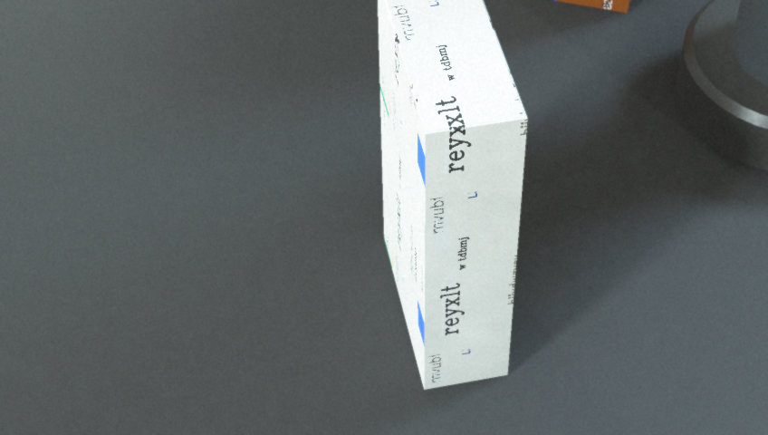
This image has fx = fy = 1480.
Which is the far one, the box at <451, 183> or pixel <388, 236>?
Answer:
Pixel <388, 236>
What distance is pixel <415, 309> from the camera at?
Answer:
Approx. 62.7 centimeters
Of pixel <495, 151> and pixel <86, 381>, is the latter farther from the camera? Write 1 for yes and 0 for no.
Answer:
1
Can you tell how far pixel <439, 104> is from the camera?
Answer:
Approx. 53.0 centimeters
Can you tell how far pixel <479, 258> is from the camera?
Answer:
Approx. 58.0 centimeters
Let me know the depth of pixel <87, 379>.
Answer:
Approx. 64.8 centimeters
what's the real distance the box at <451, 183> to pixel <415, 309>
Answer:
Approx. 9.8 centimeters
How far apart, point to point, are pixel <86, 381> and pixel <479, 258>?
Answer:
Approx. 18.9 centimeters
